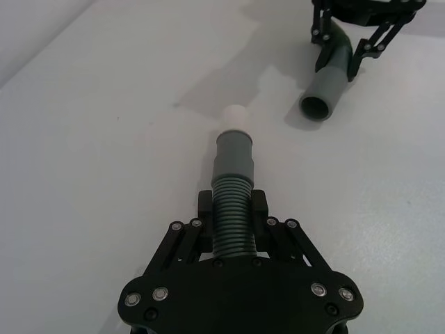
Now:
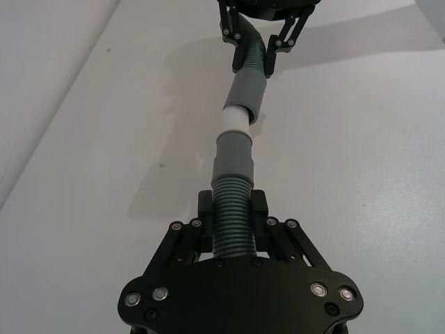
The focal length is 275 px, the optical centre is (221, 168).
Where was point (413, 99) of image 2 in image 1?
out of view
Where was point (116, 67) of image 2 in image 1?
out of view
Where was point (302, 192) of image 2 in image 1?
[342, 169]
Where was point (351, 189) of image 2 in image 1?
[400, 181]
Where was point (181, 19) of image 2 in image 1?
out of view
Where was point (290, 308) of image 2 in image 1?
on the gripper
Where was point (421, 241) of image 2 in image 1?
out of view
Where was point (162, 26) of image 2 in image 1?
out of view
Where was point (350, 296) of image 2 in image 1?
on the gripper
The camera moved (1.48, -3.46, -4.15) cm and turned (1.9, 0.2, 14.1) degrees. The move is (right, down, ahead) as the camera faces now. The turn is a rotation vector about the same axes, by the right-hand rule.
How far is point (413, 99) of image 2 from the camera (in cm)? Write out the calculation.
In image 1: out of view, so can't triangulate
Depth by eye ≈ 32.6 cm
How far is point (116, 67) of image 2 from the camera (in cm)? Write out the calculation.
In image 1: out of view, so can't triangulate
Depth by eye ≈ 37.6 cm
